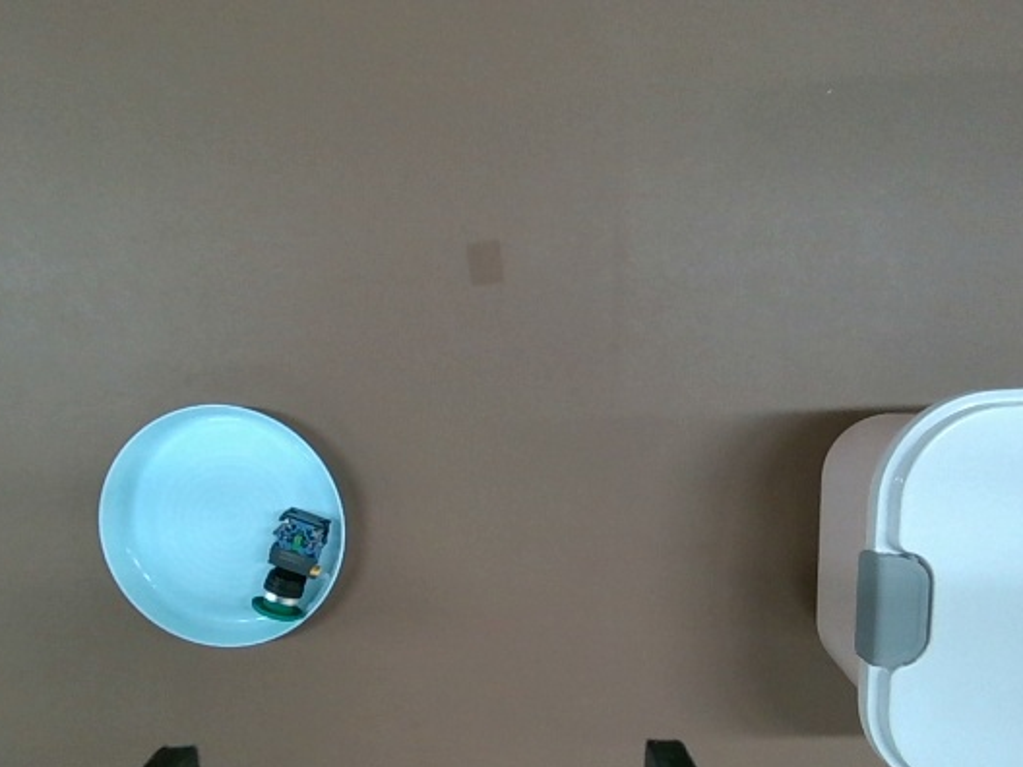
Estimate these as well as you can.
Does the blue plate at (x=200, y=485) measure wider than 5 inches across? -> yes
